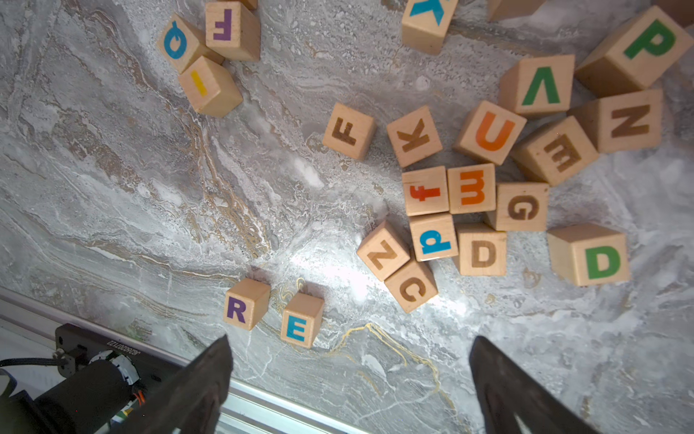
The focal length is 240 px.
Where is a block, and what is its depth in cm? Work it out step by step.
Position in the image: (589, 258)
Edge pixels: (584, 223), (592, 284)
Apparent size = sqrt((592 - 584)**2 + (284 - 223)**2) = 62 px
Real size ~ 4.0 cm
Distance from the camera = focal length * real size / apparent size = 240 * 4.0 / 62 = 15.5 cm
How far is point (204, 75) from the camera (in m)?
0.190
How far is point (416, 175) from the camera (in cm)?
16.9
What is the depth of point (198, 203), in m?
0.244
